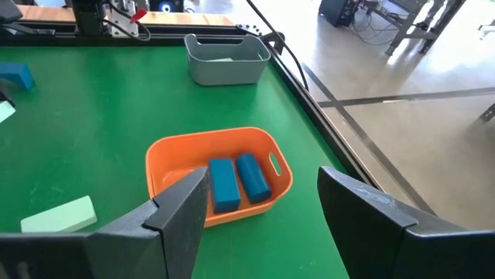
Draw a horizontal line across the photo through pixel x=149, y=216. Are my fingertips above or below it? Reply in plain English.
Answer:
The fingertips appear above pixel x=149, y=216 in the photo.
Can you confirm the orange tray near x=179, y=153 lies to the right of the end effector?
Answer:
no
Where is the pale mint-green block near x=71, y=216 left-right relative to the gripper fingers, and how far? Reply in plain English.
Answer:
Probably 0.19 m left.
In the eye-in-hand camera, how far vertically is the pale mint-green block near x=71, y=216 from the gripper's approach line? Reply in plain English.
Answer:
Moving 0.11 m down aligns it.
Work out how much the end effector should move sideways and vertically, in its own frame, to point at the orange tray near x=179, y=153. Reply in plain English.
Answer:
Move 0.09 m left and 0.07 m down.
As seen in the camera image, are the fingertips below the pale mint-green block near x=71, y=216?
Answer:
No.
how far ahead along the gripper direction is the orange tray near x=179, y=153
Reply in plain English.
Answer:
Roughly 0.19 m.
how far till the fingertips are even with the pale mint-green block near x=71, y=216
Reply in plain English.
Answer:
0.12 m along the approach axis.
